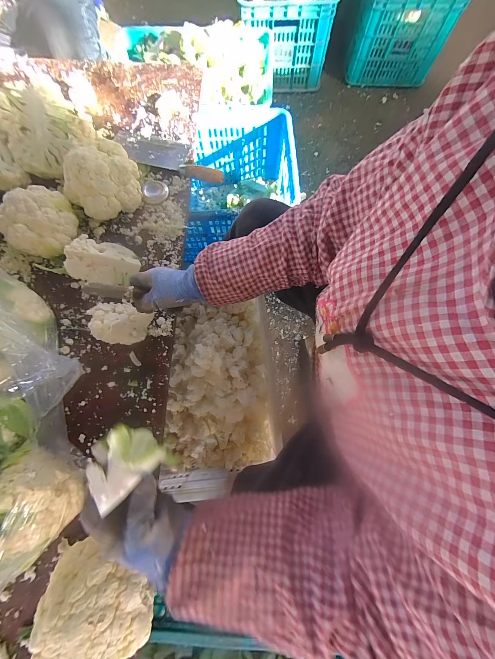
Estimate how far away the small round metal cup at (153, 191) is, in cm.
55.2
